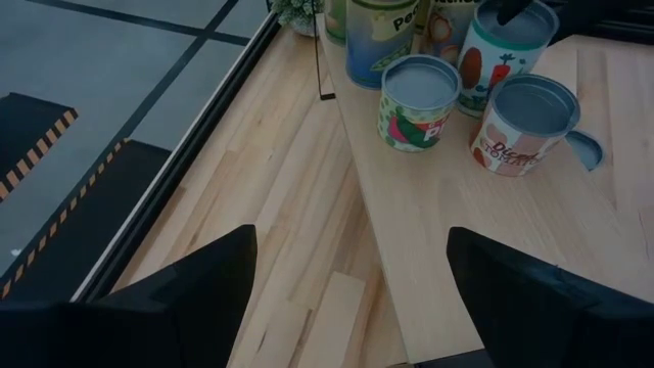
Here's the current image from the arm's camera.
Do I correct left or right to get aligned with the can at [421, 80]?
Right
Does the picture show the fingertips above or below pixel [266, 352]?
Above
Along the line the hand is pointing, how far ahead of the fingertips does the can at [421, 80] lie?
About 198mm
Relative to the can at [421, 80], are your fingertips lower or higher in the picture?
Lower
